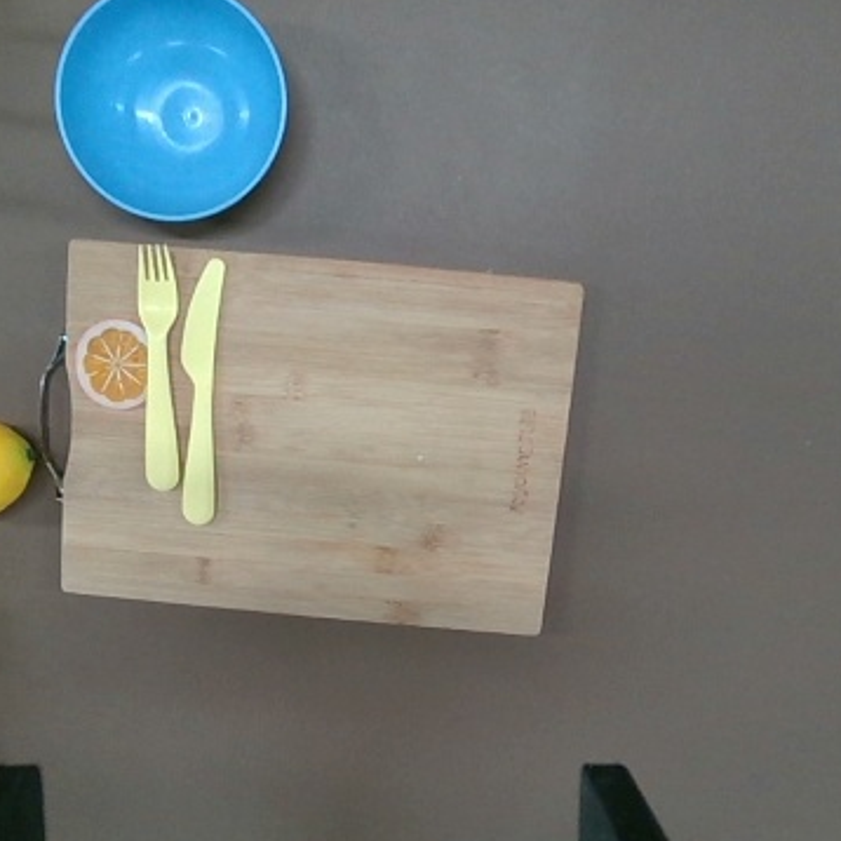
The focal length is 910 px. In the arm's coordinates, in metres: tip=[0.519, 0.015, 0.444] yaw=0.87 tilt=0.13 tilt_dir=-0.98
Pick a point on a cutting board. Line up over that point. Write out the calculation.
Cutting board: at (393, 395)
Going straight down, the gripper lands at: (380, 391)
Offset right in the image ≈ 0.009 m
Offset up in the image ≈ -0.003 m
Image right, in the arm's axes = (cos(yaw), sin(yaw)) = (cos(0.87), sin(0.87)) = (0.645, 0.764)
Image up, in the arm's axes = (-sin(yaw), cos(yaw)) = (-0.764, 0.645)
Move = offset right * image right + offset up * image up = 0.009 * (0.645, 0.764) + (-0.003) * (-0.764, 0.645) = (0.008, 0.005) m
New position = tip + move = (0.519, 0.015) + (0.008, 0.005) = (0.527, 0.020) m
Distance to move = sqrt(0.008^2 + 0.005^2) = 0.009 m
Lined up before moving (within 0.02 m)? 0.009 < 0.02, so yes
